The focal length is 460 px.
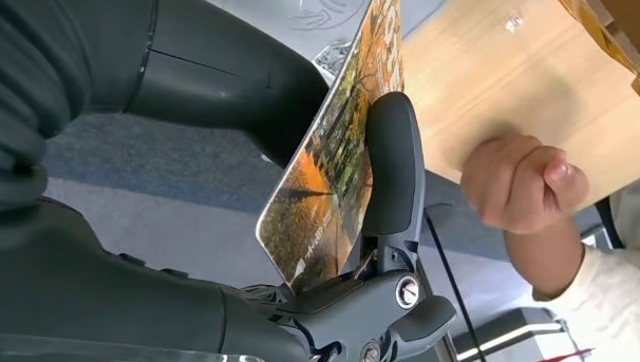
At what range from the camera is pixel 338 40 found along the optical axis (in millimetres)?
220

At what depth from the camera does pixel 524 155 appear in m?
0.340

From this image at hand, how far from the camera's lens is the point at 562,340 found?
15.235 feet

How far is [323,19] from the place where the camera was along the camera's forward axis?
0.683 ft

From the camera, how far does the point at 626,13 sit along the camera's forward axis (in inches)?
7.40

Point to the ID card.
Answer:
(333,143)

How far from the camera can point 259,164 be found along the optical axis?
160.8 cm
